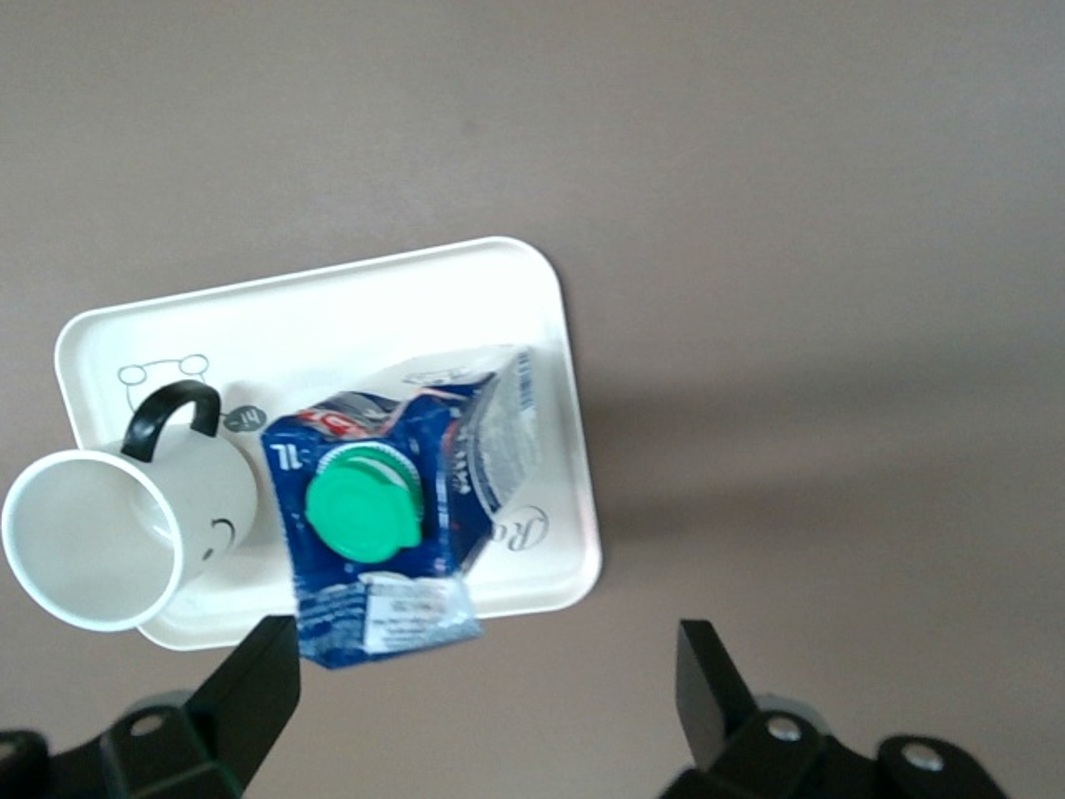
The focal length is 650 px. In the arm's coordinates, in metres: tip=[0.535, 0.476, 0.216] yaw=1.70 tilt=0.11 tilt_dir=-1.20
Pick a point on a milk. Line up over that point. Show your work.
Milk: pixel (390, 508)
Spot straight below the gripper: (553, 453)
Gap right in the image ≈ -0.027 m
Gap up in the image ≈ 0.031 m (measured in the arm's xy plane; from this camera angle, the point appears below the landing spot)
Image right, in the arm's axes = (cos(yaw), sin(yaw)) = (cos(1.70), sin(1.70)) = (-0.129, 0.992)
Image up, in the arm's axes = (-sin(yaw), cos(yaw)) = (-0.992, -0.129)
Move = gap right × image right + gap up × image up = -0.027 × (-0.129, 0.992) + 0.031 × (-0.992, -0.129) = (-0.027, -0.031) m
Target = tip + move = (0.535, 0.476) + (-0.027, -0.031) = (0.508, 0.445) m
Distance to move = √((-0.027)² + (-0.031)²) = 0.041 m
Lined up before moving (within 0.02 m)? 0.041 ≥ 0.02, so no
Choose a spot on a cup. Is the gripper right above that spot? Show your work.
Cup: pixel (115, 531)
Spot straight below the gripper: (553, 453)
Gap right in the image ≈ -0.245 m
Gap up in the image ≈ -0.040 m
Image right, in the arm's axes = (cos(yaw), sin(yaw)) = (cos(1.70), sin(1.70)) = (-0.129, 0.992)
Image up, in the arm's axes = (-sin(yaw), cos(yaw)) = (-0.992, -0.129)
Move = gap right × image right + gap up × image up = -0.245 × (-0.129, 0.992) + (-0.040) × (-0.992, -0.129) = (0.071, -0.238) m
Target = tip + move = (0.535, 0.476) + (0.071, -0.238) = (0.606, 0.238) m
Distance to move = √(0.071² + (-0.238)²) = 0.248 m
Lined up (within 0.02 m)? 0.248 ≥ 0.02, so no
